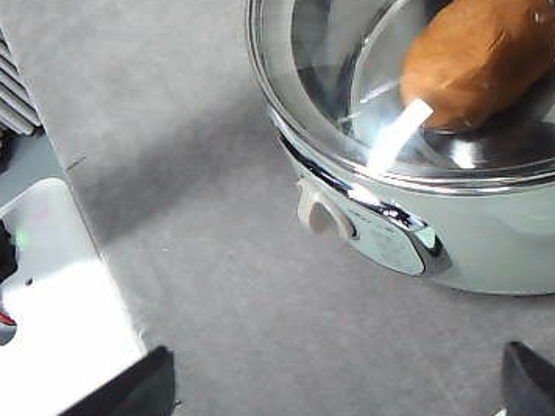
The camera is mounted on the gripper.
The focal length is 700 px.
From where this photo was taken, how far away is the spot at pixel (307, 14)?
0.382 metres.
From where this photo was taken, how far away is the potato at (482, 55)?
0.336 metres.
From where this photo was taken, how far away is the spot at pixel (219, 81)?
0.541 metres.
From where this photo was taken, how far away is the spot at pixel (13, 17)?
0.679 metres.
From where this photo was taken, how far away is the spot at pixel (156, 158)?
0.531 metres.
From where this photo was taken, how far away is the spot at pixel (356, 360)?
0.402 metres.
